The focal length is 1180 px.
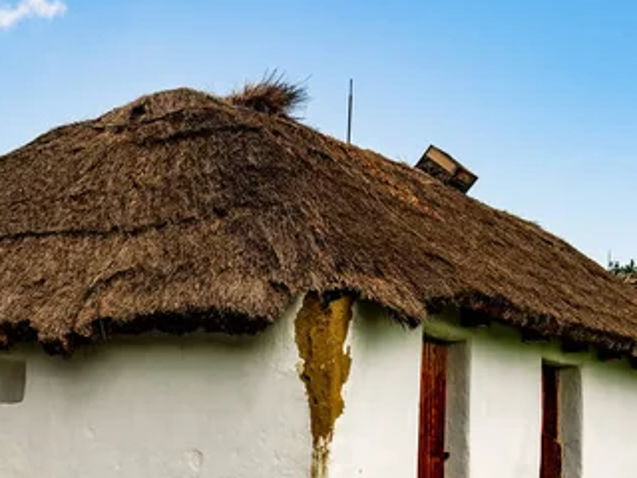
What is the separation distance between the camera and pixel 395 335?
962 cm

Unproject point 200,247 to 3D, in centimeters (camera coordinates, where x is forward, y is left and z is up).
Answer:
(952, 96, -7)

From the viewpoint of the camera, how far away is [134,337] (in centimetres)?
951

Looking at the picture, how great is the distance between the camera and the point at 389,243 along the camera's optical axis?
10.00m

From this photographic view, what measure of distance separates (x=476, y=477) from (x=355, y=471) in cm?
192

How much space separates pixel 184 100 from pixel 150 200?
1.61m

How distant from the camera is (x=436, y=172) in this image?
15885 millimetres

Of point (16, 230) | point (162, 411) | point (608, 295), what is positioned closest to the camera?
point (162, 411)

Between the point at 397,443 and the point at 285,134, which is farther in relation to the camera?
the point at 285,134

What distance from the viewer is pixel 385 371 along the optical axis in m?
9.49

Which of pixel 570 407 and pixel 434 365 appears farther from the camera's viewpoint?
pixel 570 407

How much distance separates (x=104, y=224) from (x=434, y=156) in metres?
6.45

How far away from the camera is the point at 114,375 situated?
31.4 ft

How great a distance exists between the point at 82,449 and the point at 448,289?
3292 mm

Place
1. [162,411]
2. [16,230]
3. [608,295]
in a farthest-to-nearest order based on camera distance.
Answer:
[608,295] → [16,230] → [162,411]

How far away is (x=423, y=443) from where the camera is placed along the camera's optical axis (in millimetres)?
10447

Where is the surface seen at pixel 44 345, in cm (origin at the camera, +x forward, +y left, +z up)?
(925, 217, -84)

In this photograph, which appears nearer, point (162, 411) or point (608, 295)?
point (162, 411)

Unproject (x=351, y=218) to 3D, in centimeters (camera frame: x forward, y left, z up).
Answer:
(1010, -28, 18)

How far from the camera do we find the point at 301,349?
8.91 metres

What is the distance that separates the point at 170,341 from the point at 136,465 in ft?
3.37

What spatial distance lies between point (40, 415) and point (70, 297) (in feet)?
3.57

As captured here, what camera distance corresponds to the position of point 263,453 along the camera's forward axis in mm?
8881
